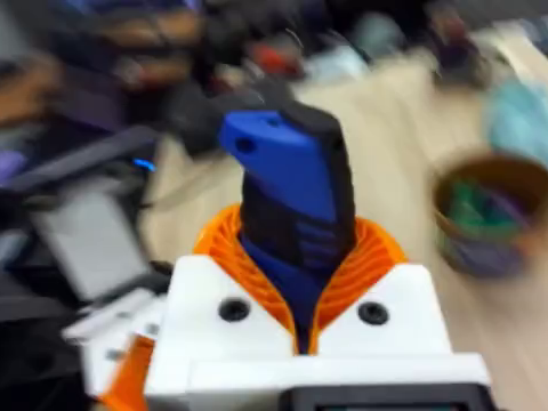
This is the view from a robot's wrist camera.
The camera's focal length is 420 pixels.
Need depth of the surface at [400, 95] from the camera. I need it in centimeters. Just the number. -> 87.3
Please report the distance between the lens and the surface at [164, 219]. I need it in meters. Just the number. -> 0.781
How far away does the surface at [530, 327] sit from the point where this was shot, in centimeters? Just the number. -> 45.6
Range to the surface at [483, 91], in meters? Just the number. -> 0.797
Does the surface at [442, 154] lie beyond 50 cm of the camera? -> Yes
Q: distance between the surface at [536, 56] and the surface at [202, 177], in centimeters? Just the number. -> 73.7
